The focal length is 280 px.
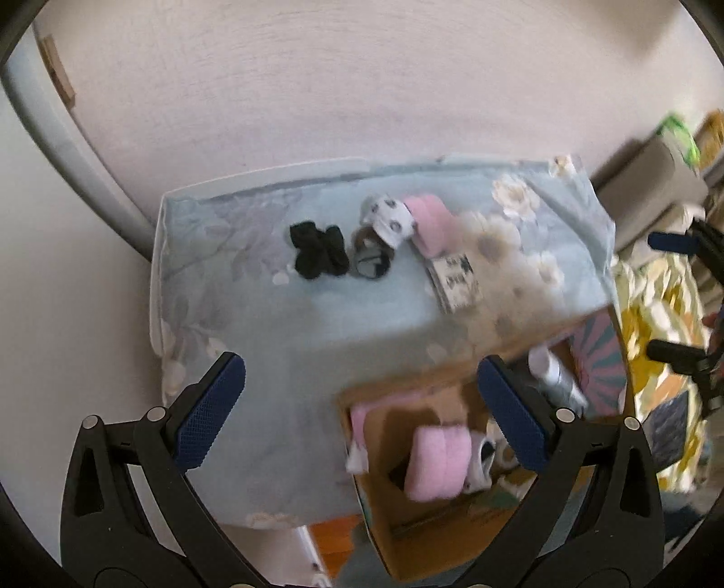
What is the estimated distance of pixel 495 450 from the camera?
24.1cm

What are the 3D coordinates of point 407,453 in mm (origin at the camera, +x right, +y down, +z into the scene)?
(50, 162, 259)

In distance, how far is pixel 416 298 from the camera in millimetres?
292

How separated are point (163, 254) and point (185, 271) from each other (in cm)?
4.7

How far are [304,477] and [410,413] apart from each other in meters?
0.131

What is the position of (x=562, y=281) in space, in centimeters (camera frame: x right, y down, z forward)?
(28.6, -2.7, 31.7)

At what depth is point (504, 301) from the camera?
0.977 ft

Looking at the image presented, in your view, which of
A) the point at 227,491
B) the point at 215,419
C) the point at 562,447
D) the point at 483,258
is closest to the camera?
the point at 562,447

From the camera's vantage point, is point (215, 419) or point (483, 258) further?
point (483, 258)

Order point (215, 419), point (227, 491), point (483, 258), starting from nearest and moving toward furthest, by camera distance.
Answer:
point (215, 419)
point (227, 491)
point (483, 258)

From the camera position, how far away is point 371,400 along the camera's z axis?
7.30 inches

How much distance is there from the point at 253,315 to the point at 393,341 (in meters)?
0.144

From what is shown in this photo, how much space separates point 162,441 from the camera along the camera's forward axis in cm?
5.8

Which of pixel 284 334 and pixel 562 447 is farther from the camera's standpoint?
pixel 284 334

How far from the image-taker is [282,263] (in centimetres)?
29.3

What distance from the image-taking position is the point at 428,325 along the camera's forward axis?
28.1 cm

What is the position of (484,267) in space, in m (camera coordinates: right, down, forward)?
(0.152, -0.040, 0.314)

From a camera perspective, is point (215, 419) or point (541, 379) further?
point (541, 379)

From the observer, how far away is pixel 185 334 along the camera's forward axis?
0.832ft

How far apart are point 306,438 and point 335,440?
0.030 metres

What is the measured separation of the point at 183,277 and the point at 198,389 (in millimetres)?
248

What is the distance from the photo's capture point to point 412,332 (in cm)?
27.7

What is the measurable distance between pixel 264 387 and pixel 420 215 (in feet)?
0.876
